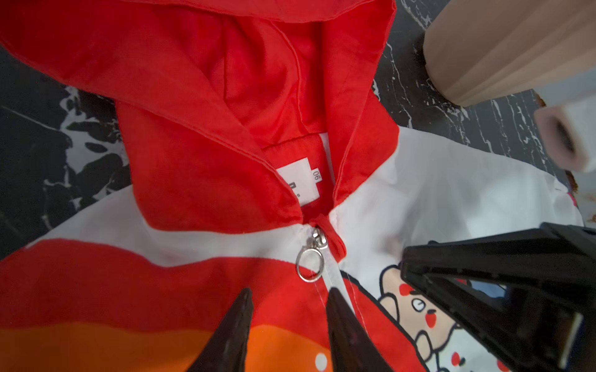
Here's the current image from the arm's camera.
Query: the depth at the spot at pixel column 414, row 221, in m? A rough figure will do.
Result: 0.18 m
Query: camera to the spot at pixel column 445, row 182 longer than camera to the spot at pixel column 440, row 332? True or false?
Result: True
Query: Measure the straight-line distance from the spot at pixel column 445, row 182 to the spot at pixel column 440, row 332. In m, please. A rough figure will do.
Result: 0.13 m
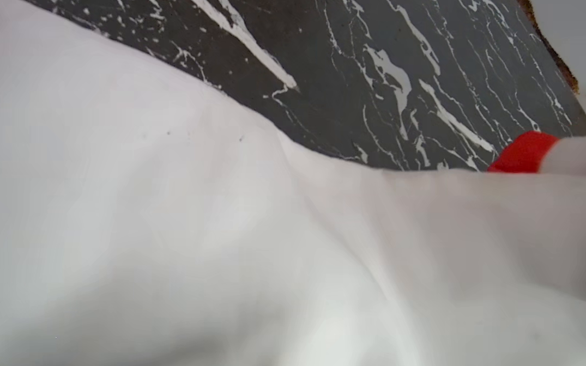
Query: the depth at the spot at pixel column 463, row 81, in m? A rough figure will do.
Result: 0.28 m
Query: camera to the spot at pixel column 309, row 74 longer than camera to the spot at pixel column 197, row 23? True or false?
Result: True
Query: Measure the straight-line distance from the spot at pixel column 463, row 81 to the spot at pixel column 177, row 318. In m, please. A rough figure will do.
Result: 0.25 m
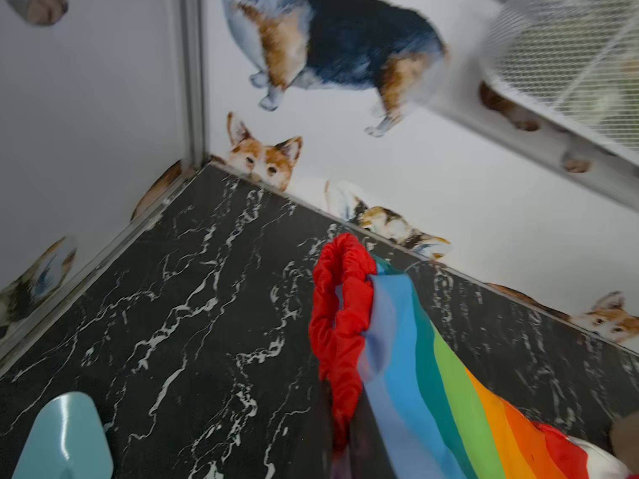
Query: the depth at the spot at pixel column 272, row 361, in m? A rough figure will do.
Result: 0.38 m
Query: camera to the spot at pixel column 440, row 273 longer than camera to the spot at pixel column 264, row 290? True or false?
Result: True
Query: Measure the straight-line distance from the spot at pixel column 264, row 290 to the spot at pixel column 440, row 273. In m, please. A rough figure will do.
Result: 0.35 m
